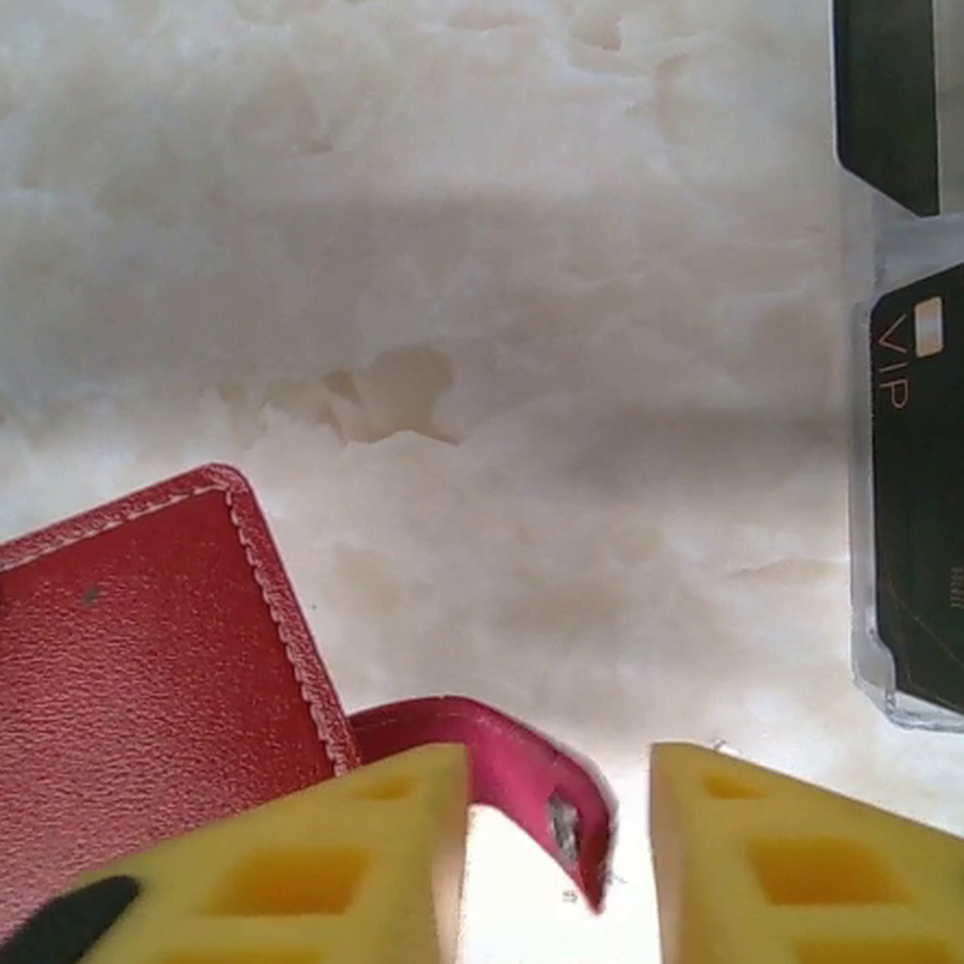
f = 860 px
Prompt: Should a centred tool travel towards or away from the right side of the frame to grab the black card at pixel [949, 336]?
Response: towards

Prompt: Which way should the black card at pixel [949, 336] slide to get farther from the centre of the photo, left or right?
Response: right

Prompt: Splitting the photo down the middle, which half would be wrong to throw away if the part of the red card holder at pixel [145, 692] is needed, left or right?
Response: left

